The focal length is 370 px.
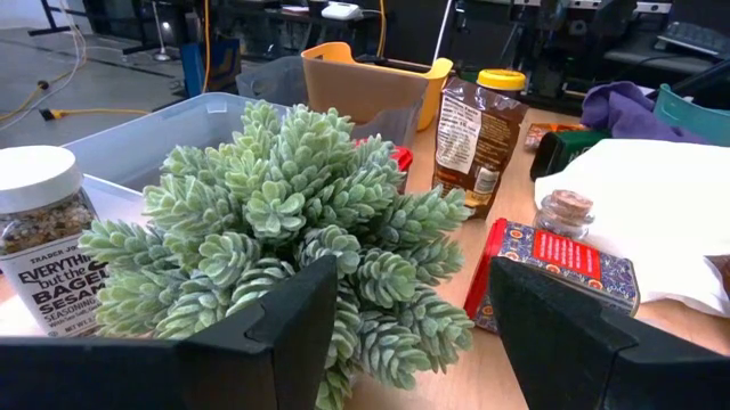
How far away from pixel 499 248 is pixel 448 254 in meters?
0.07

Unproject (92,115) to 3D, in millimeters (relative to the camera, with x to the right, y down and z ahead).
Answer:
(-1877, -635, 2491)

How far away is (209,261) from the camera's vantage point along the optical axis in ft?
0.40

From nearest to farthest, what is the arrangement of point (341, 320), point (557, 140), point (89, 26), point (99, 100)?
point (341, 320), point (557, 140), point (99, 100), point (89, 26)

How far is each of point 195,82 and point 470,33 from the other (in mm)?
2160

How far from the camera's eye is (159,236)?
147 millimetres

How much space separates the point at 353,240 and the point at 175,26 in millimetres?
2937

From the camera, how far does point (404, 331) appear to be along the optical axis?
12.3cm

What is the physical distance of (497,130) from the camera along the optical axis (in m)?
0.30

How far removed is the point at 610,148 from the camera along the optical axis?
0.33 m

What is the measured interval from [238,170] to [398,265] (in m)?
0.07

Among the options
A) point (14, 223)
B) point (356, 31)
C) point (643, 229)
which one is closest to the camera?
point (14, 223)

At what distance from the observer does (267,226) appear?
0.12 metres

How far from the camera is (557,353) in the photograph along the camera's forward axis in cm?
7.2

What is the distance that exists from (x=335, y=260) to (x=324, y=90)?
43.9cm

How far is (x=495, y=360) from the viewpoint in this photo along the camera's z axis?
226 millimetres

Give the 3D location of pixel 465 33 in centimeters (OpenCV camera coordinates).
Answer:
(29.5, -52.9, 111.0)

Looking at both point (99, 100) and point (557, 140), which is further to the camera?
point (99, 100)

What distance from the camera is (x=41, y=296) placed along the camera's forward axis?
0.19 meters

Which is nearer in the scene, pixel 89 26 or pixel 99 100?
pixel 99 100

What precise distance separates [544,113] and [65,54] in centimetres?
452.8

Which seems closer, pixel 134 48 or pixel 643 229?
pixel 643 229

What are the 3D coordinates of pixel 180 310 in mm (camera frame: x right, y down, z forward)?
(-59, 32, 115)
